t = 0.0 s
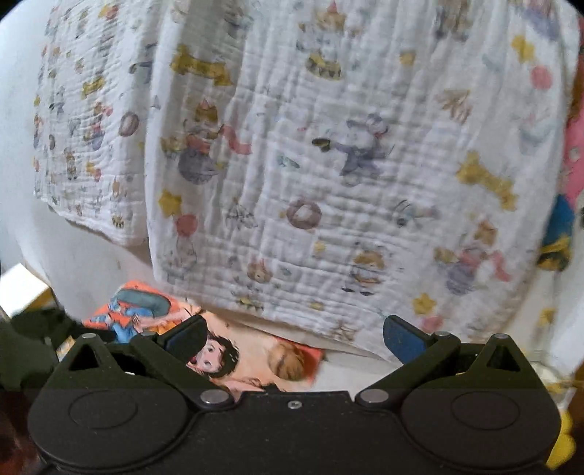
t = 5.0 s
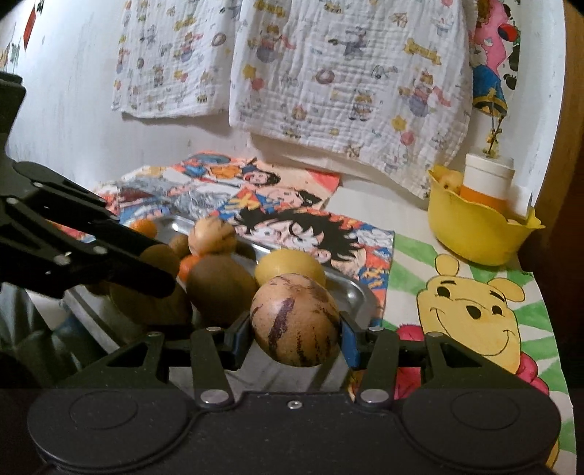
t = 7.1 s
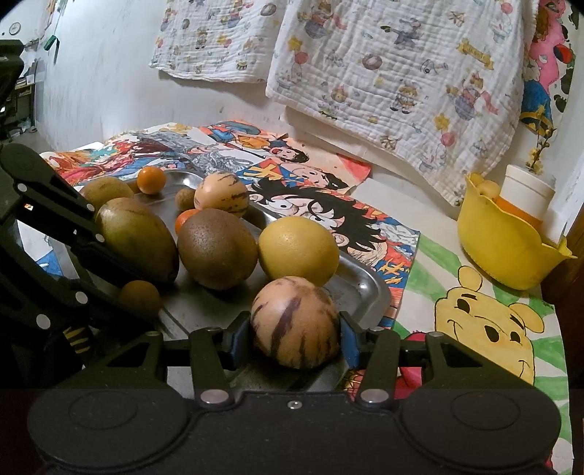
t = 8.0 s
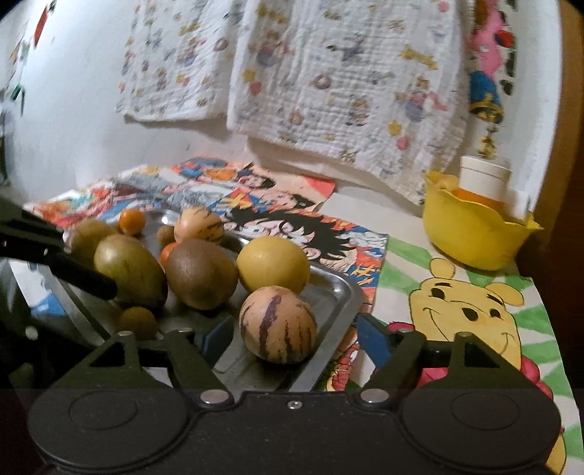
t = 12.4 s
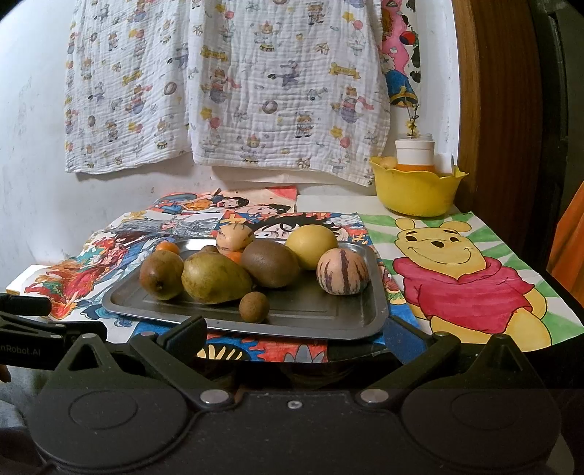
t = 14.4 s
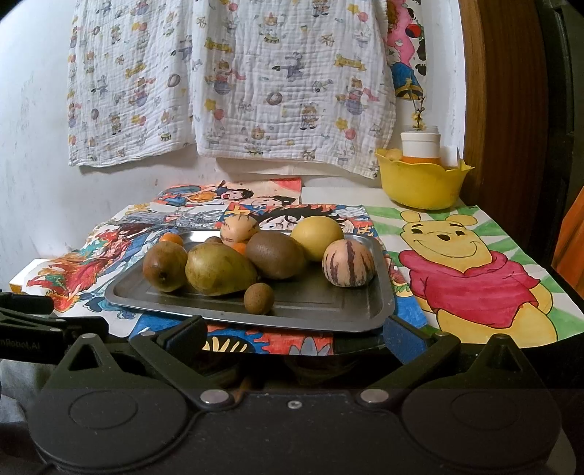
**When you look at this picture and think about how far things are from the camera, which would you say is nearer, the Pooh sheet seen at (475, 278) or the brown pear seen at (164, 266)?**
the brown pear

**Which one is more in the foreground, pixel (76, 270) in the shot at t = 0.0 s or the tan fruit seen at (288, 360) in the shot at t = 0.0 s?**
the tan fruit seen at (288, 360) in the shot at t = 0.0 s

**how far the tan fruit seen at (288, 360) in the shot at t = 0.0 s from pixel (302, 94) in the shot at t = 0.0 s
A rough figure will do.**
approximately 0.31 m

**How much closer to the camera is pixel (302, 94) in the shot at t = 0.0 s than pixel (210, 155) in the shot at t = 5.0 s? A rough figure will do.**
0.38 m

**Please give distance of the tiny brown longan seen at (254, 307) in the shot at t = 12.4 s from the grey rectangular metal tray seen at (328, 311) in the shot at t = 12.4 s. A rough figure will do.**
approximately 0.07 m

